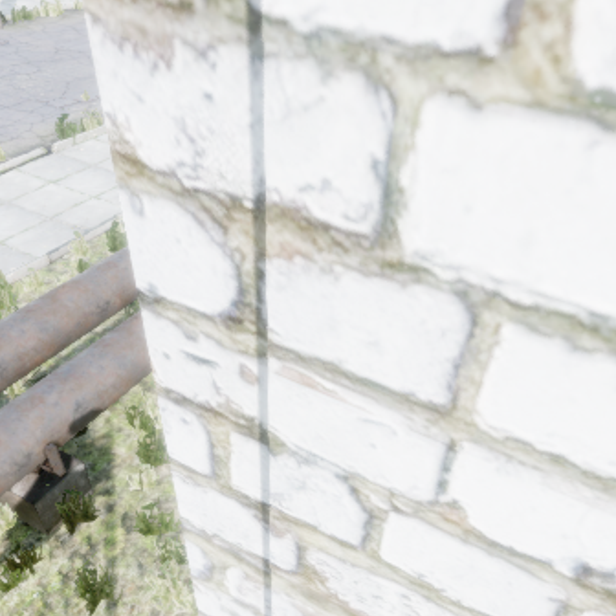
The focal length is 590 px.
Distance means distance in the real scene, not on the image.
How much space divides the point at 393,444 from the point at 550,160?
568 mm

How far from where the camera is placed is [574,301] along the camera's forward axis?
731 millimetres

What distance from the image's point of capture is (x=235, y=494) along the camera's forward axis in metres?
1.41

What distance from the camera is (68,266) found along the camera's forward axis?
8.79m

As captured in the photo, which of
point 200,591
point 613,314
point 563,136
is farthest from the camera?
point 200,591

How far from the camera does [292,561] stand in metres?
1.45

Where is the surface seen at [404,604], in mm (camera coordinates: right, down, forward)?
(227, 696, 1290)

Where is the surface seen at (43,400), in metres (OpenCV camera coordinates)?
(-2.32, 0.85, 5.33)

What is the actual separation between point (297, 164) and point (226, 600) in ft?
4.87

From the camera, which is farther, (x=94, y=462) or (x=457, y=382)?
(x=94, y=462)

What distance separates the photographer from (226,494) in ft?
4.71

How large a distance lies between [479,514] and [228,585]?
1.02 m

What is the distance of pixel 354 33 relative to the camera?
723 millimetres

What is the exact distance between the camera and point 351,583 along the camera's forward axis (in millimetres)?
1361

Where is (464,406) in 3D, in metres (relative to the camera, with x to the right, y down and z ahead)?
(0.25, 0.16, 0.91)

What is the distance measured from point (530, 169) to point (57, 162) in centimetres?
1311

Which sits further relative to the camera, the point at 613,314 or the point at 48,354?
the point at 48,354

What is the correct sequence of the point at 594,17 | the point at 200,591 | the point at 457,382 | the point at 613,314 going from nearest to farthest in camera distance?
the point at 594,17, the point at 613,314, the point at 457,382, the point at 200,591

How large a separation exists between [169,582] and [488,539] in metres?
4.61

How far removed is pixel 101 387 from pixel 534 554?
5255 millimetres

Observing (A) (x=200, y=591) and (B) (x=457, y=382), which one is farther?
(A) (x=200, y=591)

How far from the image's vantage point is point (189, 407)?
132cm

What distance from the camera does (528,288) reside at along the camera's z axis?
76 centimetres
